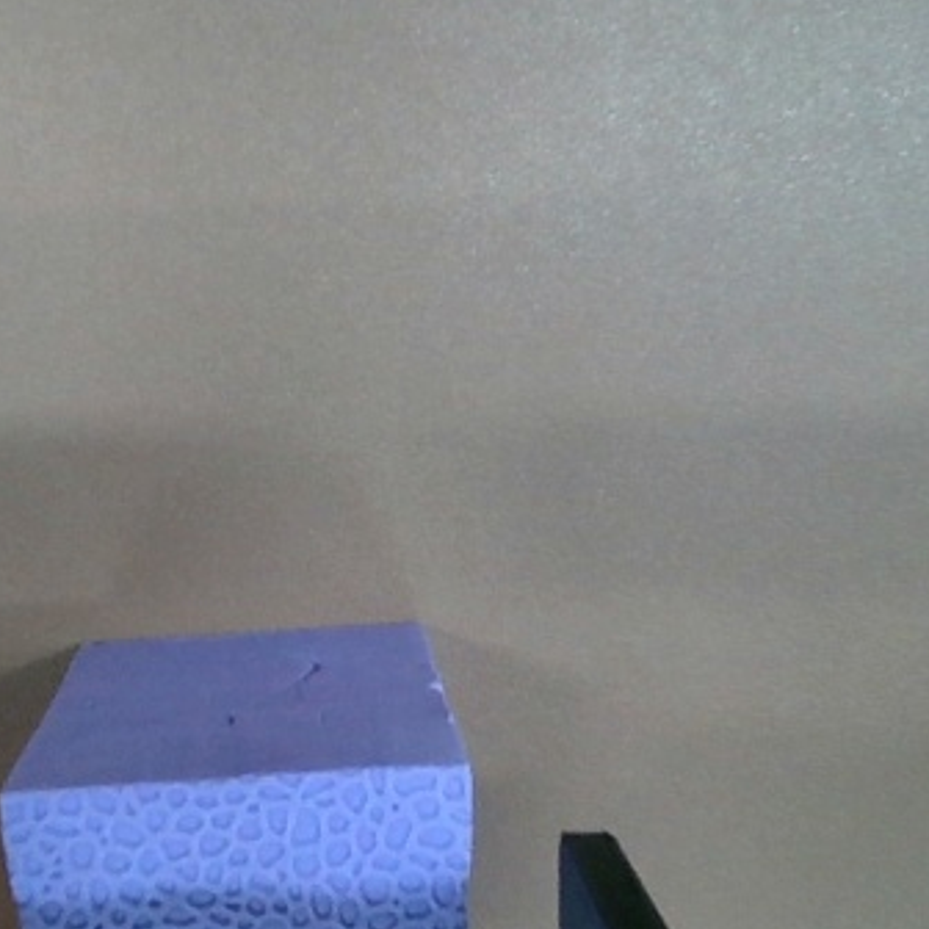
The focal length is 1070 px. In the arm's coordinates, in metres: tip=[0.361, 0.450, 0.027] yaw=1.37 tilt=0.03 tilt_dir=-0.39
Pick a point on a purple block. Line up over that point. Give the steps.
Purple block: pixel (241, 902)
Where the gripper would land: (245, 855)
Error right in the picture ≈ 0.001 m
Error up in the picture ≈ 0.010 m (measured in the arm's xy plane; from this camera angle, the point appears below the landing spot)
Picture right, in the arm's axes = (cos(yaw), sin(yaw)) = (cos(1.37), sin(1.37)) = (0.199, 0.980)
Picture up, in the arm's axes = (-sin(yaw), cos(yaw)) = (-0.980, 0.199)
Move = error right · picture right + error up · picture up = 0.001 · (0.199, 0.980) + 0.010 · (-0.980, 0.199) = (-0.010, 0.003) m
New position = tip + move = (0.361, 0.450) + (-0.010, 0.003) = (0.351, 0.453) m
Distance to move = √((-0.010)² + 0.003²) = 0.010 m
Lined up before the move (within 0.02 m)? 0.010 < 0.02, so yes
